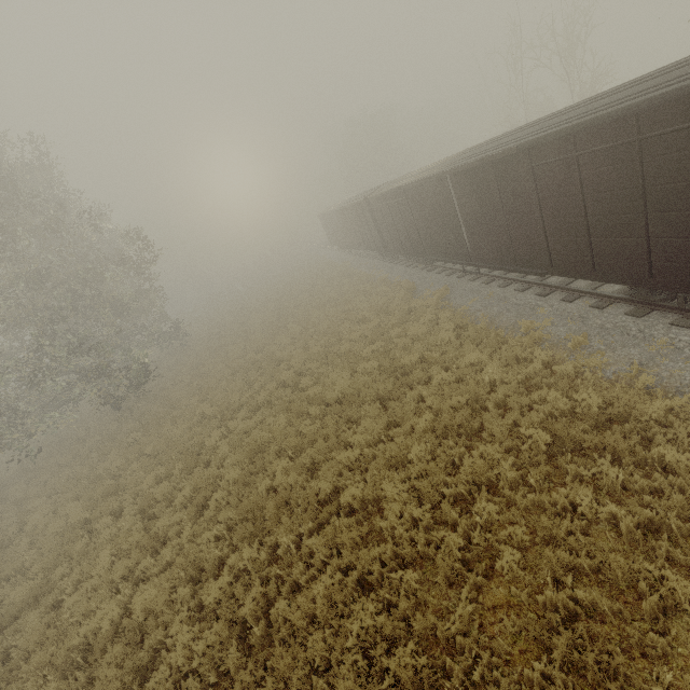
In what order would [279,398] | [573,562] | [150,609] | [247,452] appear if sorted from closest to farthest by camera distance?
[573,562] < [150,609] < [247,452] < [279,398]

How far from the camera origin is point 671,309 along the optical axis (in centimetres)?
818

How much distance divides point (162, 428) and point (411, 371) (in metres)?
12.0

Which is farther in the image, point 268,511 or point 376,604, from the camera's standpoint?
point 268,511

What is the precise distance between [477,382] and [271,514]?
21.5 ft

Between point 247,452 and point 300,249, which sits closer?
point 247,452

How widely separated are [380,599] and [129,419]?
1864 centimetres

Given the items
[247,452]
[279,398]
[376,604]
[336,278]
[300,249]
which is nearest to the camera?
[376,604]

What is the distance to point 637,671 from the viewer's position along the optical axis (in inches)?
163

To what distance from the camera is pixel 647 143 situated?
6207 mm

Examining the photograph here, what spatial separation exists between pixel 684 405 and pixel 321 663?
7623 mm

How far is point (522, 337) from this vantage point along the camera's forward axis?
33.8 ft

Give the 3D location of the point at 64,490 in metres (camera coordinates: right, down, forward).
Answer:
(-12.05, 6.22, 14.80)

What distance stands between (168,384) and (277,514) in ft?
56.0

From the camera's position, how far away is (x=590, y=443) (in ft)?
20.9

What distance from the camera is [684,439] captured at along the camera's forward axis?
19.0 feet

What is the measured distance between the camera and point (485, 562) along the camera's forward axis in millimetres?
5875

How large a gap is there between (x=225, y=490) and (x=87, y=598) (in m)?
3.94

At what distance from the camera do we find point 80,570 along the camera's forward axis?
9.52m

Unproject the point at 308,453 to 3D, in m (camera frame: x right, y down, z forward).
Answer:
(-1.05, 3.15, 10.04)

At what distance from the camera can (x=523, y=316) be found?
11.2 meters

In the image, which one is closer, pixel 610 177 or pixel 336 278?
pixel 610 177

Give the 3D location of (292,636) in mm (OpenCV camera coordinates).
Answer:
(-910, 5075, 6004)
